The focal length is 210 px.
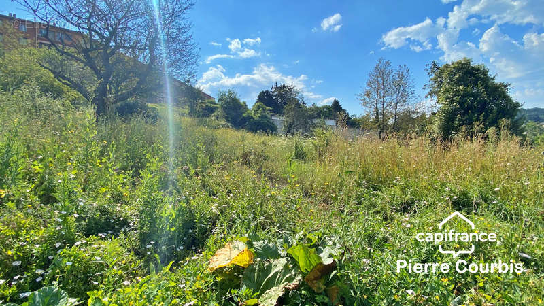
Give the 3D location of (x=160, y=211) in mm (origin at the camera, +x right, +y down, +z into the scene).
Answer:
(-1018, 529, 1955)

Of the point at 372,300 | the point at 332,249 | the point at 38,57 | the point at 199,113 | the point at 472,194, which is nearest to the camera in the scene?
the point at 372,300

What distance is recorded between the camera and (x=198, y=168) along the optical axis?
3.68 m

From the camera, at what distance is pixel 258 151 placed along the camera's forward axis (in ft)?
17.1

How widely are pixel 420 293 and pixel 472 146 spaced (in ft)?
11.6

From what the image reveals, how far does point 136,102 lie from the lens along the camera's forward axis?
1221cm

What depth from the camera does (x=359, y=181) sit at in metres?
3.27

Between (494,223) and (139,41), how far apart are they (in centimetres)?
1076

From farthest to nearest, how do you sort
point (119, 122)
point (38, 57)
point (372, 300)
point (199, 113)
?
point (38, 57) → point (199, 113) → point (119, 122) → point (372, 300)

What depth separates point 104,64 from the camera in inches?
319

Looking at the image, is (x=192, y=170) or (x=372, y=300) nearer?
(x=372, y=300)

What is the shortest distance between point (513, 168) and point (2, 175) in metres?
5.72

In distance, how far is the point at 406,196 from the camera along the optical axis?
8.65 feet

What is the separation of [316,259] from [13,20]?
1704 centimetres

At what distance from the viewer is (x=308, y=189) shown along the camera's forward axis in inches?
129

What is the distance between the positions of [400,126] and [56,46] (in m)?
17.2

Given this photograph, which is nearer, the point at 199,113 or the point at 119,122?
the point at 119,122

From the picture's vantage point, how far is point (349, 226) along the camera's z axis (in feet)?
6.22

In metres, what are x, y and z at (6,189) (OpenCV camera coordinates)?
(-2.31, 0.32, 1.87)

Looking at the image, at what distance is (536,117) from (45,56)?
31.9m

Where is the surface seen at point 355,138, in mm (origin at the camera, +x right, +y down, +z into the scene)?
(1904, -332, 4871)

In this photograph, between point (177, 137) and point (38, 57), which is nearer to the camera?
point (177, 137)

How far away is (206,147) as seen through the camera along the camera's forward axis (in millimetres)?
4887
